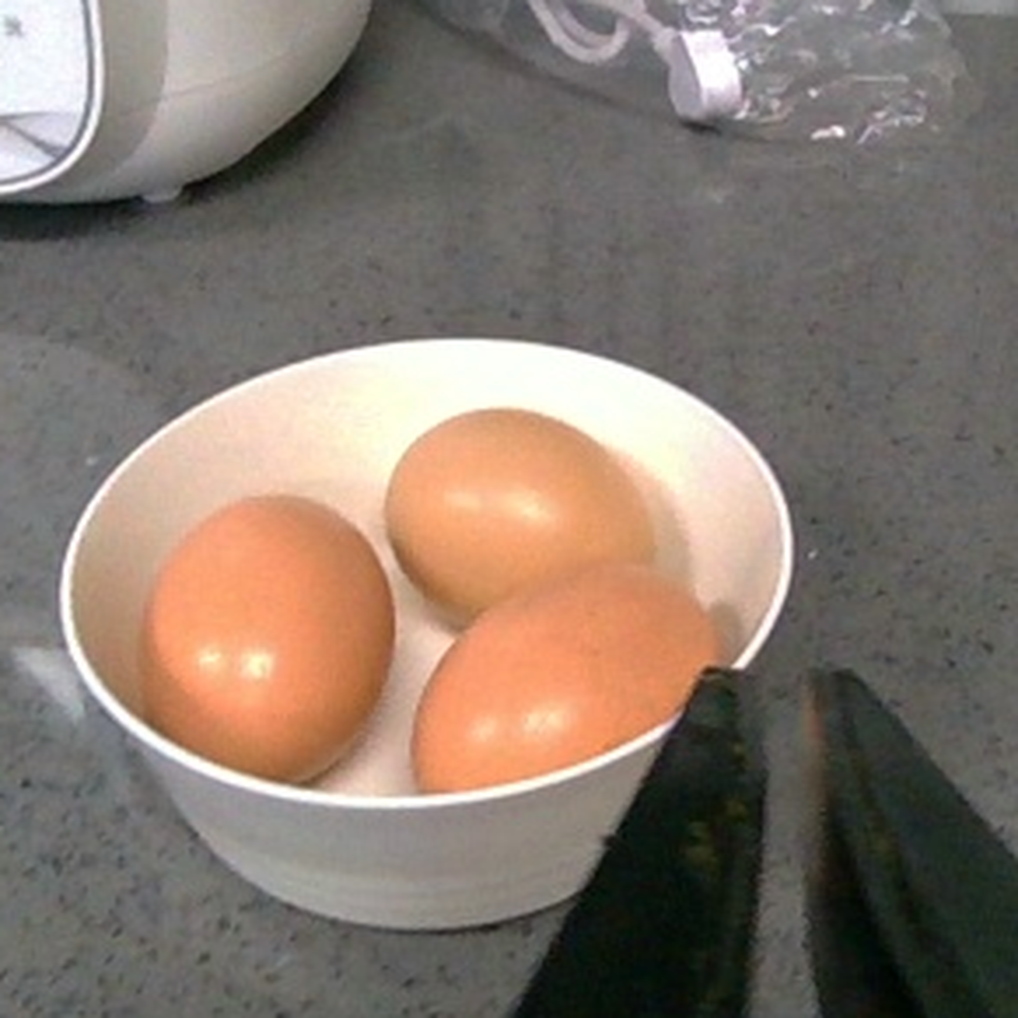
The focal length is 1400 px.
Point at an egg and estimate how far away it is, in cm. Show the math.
Position in the image: (271, 631)
Edge pixels: (150, 594), (386, 672)
Size in the image = √((386 − 150)² + (672 − 594)²) = 249 px
Real size ≈ 4.1 cm
Distance from the camera = focal length × real size ÷ size in the image = 1400 × 4.1 ÷ 249 = 23.1 cm
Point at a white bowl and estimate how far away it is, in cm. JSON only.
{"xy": [348, 848], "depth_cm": 19.3}
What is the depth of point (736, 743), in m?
0.088
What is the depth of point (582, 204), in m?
0.452
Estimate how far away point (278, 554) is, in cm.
23.3
